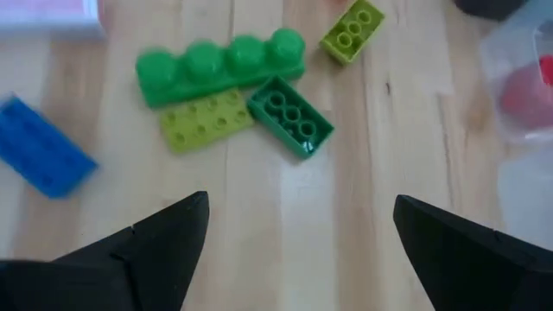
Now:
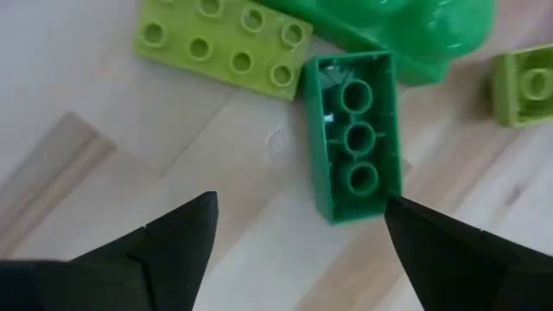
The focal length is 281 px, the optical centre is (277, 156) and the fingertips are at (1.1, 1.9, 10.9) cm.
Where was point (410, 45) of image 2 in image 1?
[281, 64]
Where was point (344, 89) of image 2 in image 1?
[270, 100]
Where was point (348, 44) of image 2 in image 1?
[257, 83]
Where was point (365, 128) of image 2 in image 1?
[292, 109]
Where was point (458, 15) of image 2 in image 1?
[285, 44]
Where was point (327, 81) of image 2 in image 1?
[261, 103]
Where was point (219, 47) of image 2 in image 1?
[208, 124]
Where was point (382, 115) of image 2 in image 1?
[294, 98]
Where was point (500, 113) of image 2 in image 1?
[342, 61]
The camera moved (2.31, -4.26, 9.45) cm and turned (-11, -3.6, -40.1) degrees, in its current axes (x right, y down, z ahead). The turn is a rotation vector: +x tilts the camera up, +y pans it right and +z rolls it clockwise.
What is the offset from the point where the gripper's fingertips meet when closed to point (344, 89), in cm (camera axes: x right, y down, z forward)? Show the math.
Same point in image 1: (270, 100)
Lens distortion: small
With the camera's turn undone = (270, 100) rotated by (11, 3.6, 40.1) degrees = (345, 61)
Shift in y = 61 - 89 = -28 px
Pixels from centre = 61 - 156 = -95 px
Depth = (focal length · move down - pixels from centre · move ahead) / shift = (281 · (-4.26) - (-95) · 9.45) / (-28) = (-1197.06 - (-897.75)) / (-28) = -299.31 / (-28) = 10.7 cm
Right of the camera = (x - centre x) · depth / focal length = (344 - 277) · 10.7 / 281 = 2.6 cm
Down from the camera = (y - centre y) · depth / focal length = (89 - 156) · 10.7 / 281 = -2.6 cm
From the fingertips = (right, down, depth) - fingertips = (2.6, -2.6, 10.7) - (1.1, 1.9, 10.9) = (1.5, -4.5, -0.2) cm
Would the fingertips close on that exact spot? no
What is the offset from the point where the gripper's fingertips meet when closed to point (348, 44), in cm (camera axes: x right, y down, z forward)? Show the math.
Same point in image 1: (257, 83)
Lens distortion: small
With the camera's turn undone = (257, 83) rotated by (11, 3.6, 40.1) degrees = (347, 37)
Shift in y = 37 - 44 = -7 px, too small to triangulate
Estimated depth ≈ 11.7 cm
Right of the camera = (x - centre x) · depth / focal length = (348 - 277) · 11.7 / 281 = 3.0 cm
Down from the camera = (y - centre y) · depth / focal length = (44 - 156) · 11.7 / 281 = -4.7 cm
From the fingertips = (right, down, depth) - fingertips = (3.0, -4.7, 11.7) - (1.1, 1.9, 10.9) = (1.9, -6.6, 0.8) cm
Would the fingertips close on that exact spot? no
